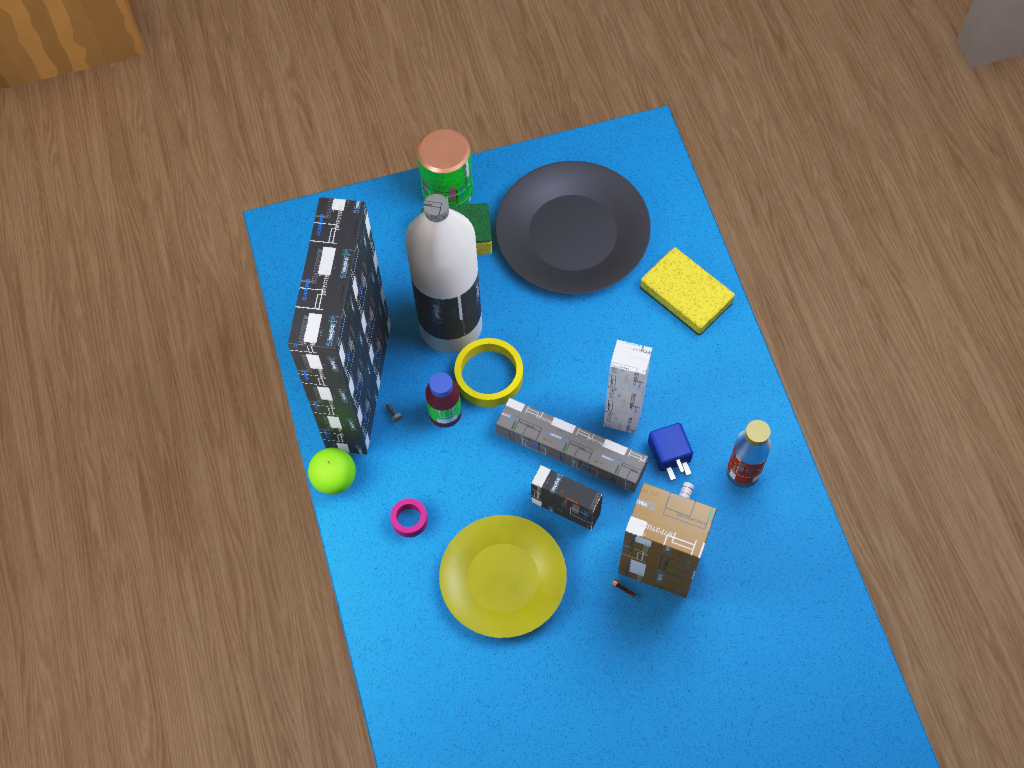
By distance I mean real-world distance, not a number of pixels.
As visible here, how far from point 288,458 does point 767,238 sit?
1046 mm

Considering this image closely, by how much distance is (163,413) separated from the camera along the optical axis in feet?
8.705

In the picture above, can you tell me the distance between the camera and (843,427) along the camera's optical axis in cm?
261.7

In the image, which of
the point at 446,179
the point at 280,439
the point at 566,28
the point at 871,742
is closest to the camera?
the point at 871,742

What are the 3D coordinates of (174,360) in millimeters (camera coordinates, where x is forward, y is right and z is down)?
(2701, -656, -46)

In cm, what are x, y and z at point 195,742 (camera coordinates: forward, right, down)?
(239.0, -54.5, 61.7)

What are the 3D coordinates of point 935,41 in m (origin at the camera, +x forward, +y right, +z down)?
(2.993, 0.913, -0.738)

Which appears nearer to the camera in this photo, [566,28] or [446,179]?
[446,179]

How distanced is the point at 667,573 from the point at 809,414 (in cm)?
100.8

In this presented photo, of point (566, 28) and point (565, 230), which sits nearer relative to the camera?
point (565, 230)

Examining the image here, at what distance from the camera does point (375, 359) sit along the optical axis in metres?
1.845

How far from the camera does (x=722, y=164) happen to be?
2870mm

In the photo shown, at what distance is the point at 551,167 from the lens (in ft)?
6.638

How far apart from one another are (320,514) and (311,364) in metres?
0.285

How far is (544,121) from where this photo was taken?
9.590 feet

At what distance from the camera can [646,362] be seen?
170.2 cm

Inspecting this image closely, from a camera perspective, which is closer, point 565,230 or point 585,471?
point 585,471

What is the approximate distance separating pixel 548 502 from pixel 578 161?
20.96 inches

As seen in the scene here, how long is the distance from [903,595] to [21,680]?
1.568m

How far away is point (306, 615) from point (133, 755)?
0.373 meters

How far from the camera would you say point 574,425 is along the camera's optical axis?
1.834 m

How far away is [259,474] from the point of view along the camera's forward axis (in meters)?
2.597

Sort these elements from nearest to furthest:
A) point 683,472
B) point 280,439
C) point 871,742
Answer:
point 871,742, point 683,472, point 280,439
